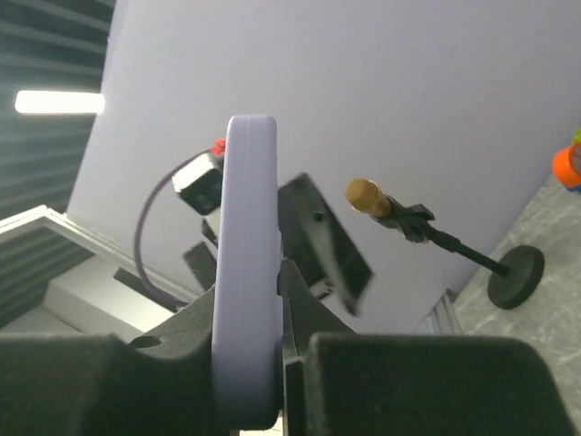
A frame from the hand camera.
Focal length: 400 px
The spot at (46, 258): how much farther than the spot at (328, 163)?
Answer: 2.43 m
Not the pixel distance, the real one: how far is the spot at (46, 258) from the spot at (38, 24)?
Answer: 1.88 m
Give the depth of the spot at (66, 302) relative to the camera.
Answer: 3.33 m
